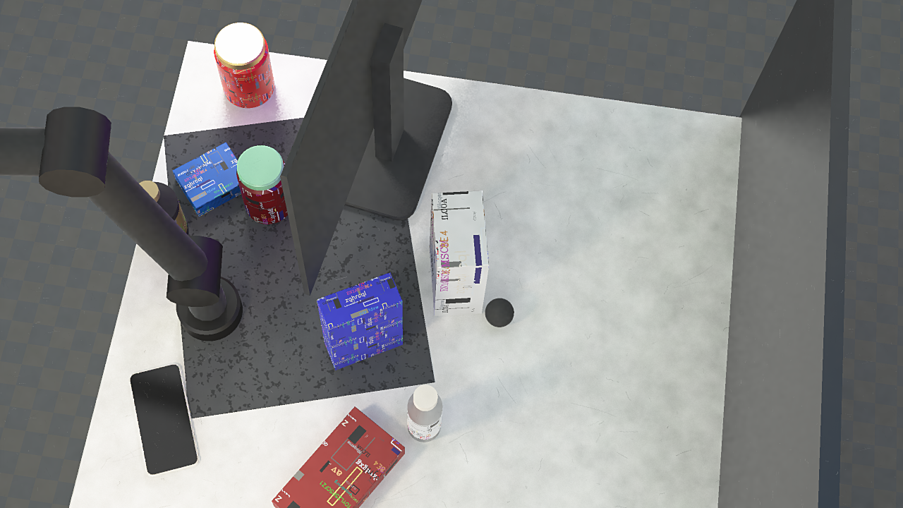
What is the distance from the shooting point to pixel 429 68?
8.743 ft

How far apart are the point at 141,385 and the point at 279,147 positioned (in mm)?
396

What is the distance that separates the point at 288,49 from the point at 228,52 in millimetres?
887

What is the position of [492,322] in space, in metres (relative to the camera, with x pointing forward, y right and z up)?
(1.761, 0.055, -0.092)

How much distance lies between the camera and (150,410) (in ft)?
5.63

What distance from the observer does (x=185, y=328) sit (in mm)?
1743

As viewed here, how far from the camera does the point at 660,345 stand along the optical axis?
5.850 ft

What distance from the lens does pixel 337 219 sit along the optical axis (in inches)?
68.00

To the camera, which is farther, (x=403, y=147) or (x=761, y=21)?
(x=761, y=21)

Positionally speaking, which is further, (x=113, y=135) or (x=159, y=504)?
(x=113, y=135)

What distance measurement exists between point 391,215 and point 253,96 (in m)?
0.27

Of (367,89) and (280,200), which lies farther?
(280,200)

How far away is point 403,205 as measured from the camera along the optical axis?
6.035ft

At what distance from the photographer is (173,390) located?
1729 millimetres

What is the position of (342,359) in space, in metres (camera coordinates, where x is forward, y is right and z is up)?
(1.724, -0.144, -0.140)

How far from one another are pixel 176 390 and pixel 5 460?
763 millimetres

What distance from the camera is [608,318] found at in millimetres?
1796
